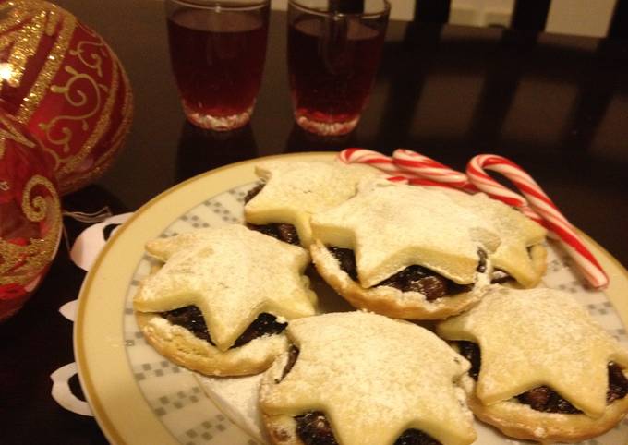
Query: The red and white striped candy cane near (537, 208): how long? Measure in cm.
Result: Roughly 7.5cm
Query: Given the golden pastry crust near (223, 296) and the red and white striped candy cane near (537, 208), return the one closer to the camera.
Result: The golden pastry crust
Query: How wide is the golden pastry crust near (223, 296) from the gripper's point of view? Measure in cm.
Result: Roughly 6.1cm
